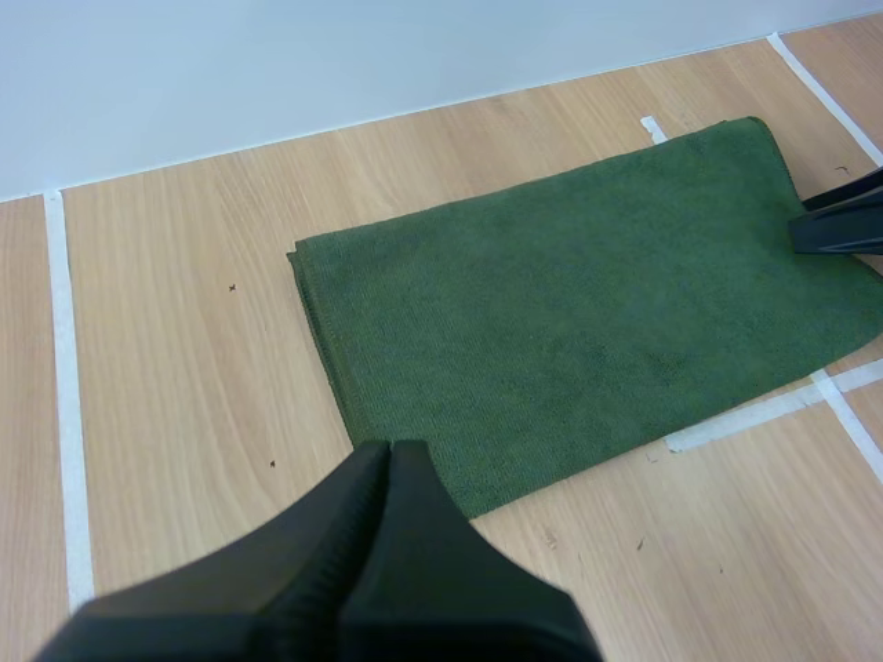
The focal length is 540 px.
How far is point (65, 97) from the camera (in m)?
0.319
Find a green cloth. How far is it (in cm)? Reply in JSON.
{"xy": [541, 327], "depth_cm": 33.8}
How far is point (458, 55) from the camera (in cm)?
39.1
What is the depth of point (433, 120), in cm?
42.0
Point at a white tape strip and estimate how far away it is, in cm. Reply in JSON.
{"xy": [77, 545], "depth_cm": 27.9}
